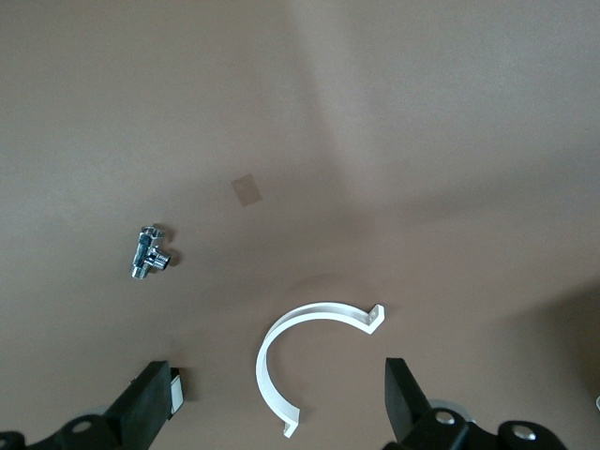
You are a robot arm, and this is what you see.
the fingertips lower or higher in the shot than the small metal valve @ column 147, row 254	lower
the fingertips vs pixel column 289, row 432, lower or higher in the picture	higher
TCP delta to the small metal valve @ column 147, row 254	left: 6.4 inches / up: 0.5 inches / forward: 9.4 inches
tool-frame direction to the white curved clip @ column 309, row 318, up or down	down
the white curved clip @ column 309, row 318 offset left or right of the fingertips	right: 0.7 inches
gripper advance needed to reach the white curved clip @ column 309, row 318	9.0 inches
